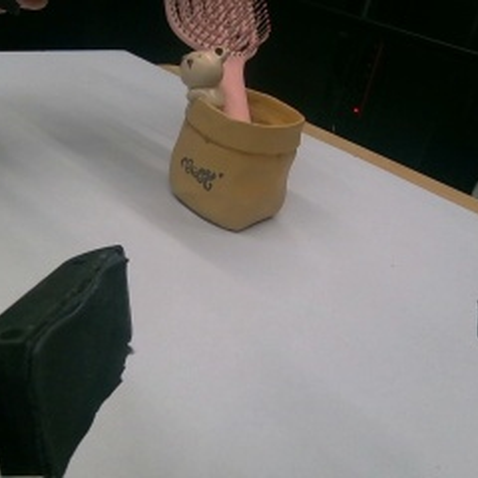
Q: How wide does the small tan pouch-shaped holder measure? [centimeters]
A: 7.7 centimetres.
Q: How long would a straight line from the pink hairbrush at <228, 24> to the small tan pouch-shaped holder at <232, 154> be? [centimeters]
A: 10.4 centimetres.
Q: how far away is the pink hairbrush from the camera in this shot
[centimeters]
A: 30.2 centimetres.
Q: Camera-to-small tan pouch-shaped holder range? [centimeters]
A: 26.6 centimetres.
